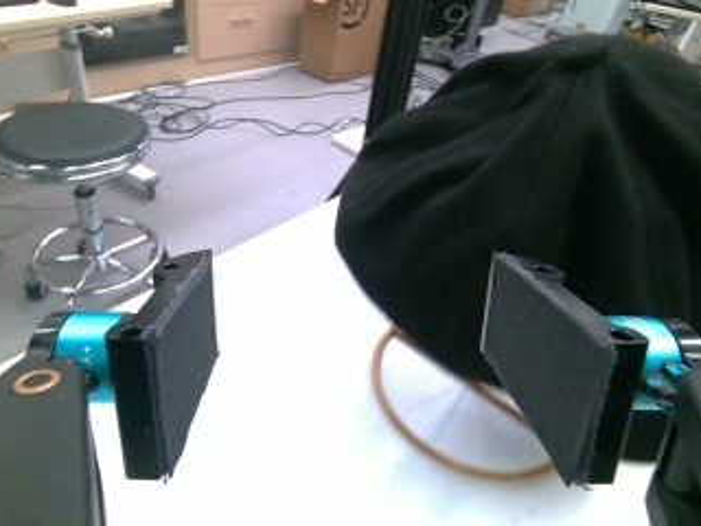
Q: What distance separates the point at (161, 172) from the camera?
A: Roughly 179.2 cm from the viewpoint.
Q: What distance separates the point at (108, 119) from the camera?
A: Roughly 101.4 cm from the viewpoint.
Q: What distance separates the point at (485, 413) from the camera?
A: Roughly 37.6 cm from the viewpoint.
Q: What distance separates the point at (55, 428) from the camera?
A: Roughly 5.3 cm from the viewpoint.
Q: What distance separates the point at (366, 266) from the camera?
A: Roughly 24.4 cm from the viewpoint.
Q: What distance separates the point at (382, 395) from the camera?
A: Roughly 36.7 cm from the viewpoint.
